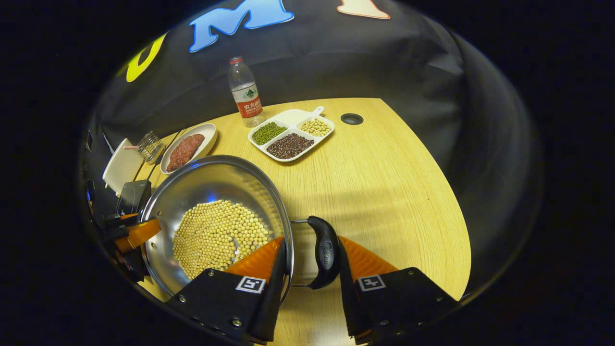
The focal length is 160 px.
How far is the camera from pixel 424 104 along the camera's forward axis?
1.172 feet

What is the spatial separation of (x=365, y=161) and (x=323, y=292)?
230mm

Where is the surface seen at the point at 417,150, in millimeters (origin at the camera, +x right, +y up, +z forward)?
(217, 59, 249)

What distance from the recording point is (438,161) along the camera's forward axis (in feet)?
1.585

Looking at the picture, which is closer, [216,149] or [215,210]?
[215,210]

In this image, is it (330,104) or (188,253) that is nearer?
(188,253)

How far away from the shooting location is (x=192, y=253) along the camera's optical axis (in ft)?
0.540

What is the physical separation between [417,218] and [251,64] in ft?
1.860

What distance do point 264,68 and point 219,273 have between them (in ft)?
1.669

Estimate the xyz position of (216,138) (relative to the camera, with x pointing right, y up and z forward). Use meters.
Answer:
(-0.257, 0.123, 0.368)

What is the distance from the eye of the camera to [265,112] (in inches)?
16.30

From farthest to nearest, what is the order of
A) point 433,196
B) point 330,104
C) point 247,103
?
point 330,104
point 247,103
point 433,196

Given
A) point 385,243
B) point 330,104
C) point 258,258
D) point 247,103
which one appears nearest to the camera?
point 258,258

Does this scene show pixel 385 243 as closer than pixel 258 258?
No

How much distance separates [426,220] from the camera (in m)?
0.164

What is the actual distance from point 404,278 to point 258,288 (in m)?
0.080

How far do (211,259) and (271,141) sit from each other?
10.17 inches

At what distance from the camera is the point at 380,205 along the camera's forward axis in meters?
0.193

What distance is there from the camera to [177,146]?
32.8cm

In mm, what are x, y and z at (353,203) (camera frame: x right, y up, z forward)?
(62, -41, 202)

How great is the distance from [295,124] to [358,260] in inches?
12.00

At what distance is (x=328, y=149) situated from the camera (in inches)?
10.82

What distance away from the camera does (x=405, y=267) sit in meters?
0.130
